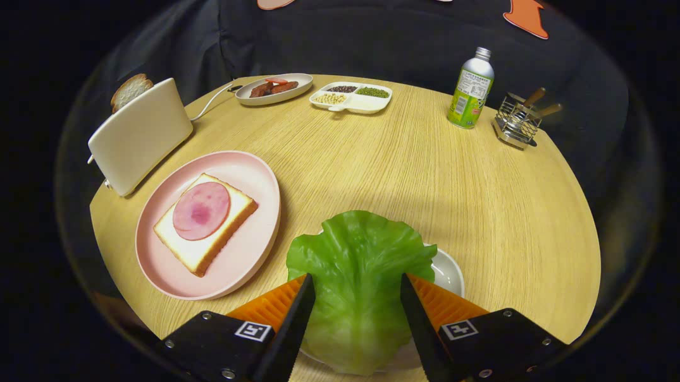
depth at the point at 389,83: 492 mm
depth order the green lettuce leaf at 357,274 vs the small white tray at 448,271 - farther: the small white tray
the point at 400,299 depth (from camera): 124 mm
range to the point at 243,112: 410 mm
true distance the round wooden table at 391,168 to the small white tray at 448,271: 160 mm
greater camera distance (the green-labelled bottle at 470,89, the point at 233,122): the point at 233,122
closer to camera (the point at 405,86 vs the point at 387,148): the point at 387,148
dist the point at 243,112 to the green lettuce leaf at 357,274: 454 mm
